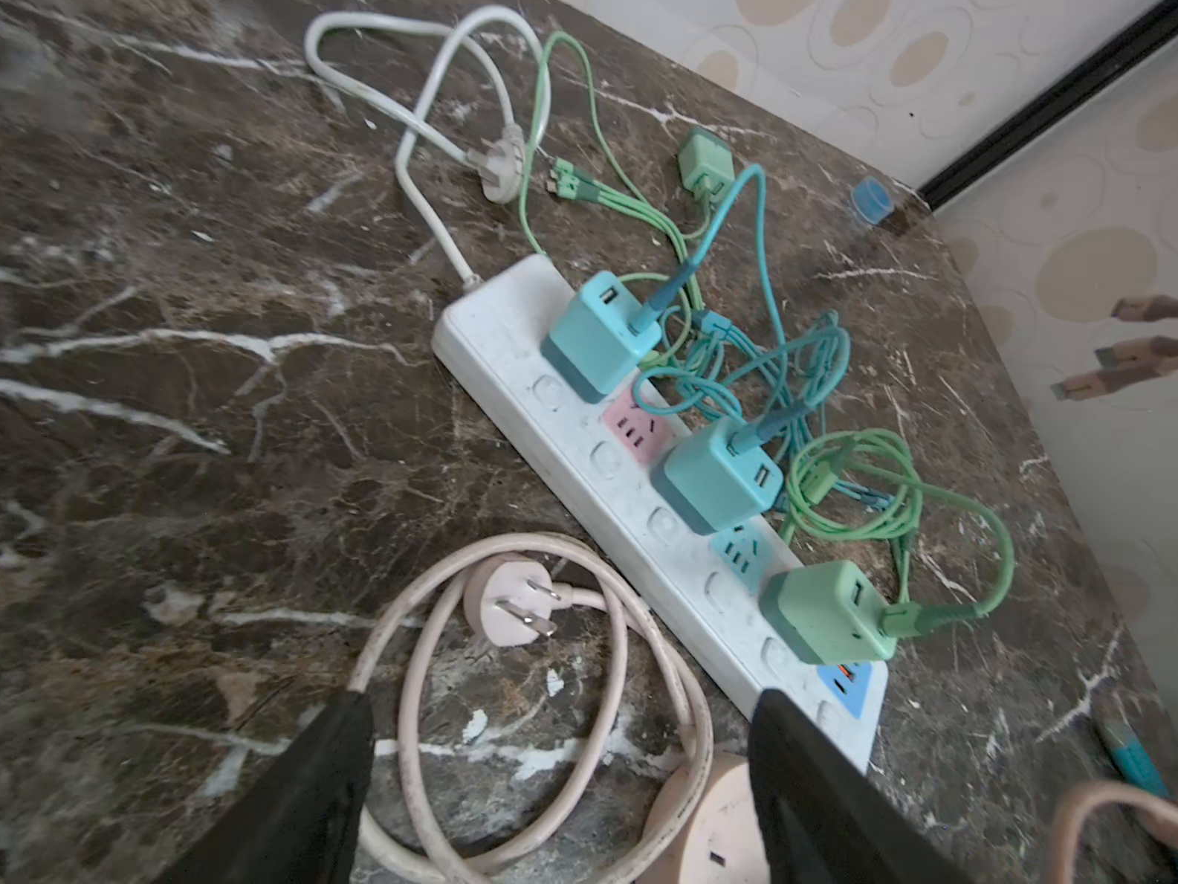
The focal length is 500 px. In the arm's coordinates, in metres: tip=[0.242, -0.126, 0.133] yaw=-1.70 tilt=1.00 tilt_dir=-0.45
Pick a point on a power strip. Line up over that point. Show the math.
Power strip: pixel (591, 448)
Where the gripper would land: (410, 717)
Offset right in the image ≈ 0.068 m
Offset up in the image ≈ 0.109 m
Image right, in the arm's axes = (cos(yaw), sin(yaw)) = (cos(-1.70), sin(-1.70)) = (-0.129, -0.992)
Image up, in the arm's axes = (-sin(yaw), cos(yaw)) = (0.992, -0.129)
Move = offset right × image right + offset up × image up = 0.068 × (-0.129, -0.992) + 0.109 × (0.992, -0.129) = (0.099, -0.082) m
Target = tip + move = (0.242, -0.126) + (0.099, -0.082) = (0.341, -0.208) m
Length of the move = √(0.099² + (-0.082)²) = 0.129 m
Lined up before moving (within 0.02 m)? 0.129 ≥ 0.02, so no
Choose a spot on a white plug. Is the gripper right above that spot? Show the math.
White plug: pixel (512, 594)
Where the gripper would land: (410, 717)
Offset right in the image ≈ 0.033 m
Offset up in the image ≈ 0.043 m
Image right, in the arm's axes = (cos(yaw), sin(yaw)) = (cos(-1.70), sin(-1.70)) = (-0.129, -0.992)
Image up, in the arm's axes = (-sin(yaw), cos(yaw)) = (0.992, -0.129)
Move = offset right × image right + offset up × image up = 0.033 × (-0.129, -0.992) + 0.043 × (0.992, -0.129) = (0.038, -0.038) m
Target = tip + move = (0.242, -0.126) + (0.038, -0.038) = (0.280, -0.164) m
Length of the move = √(0.038² + (-0.038)²) = 0.054 m
Lined up (within 0.02 m)? 0.054 ≥ 0.02, so no
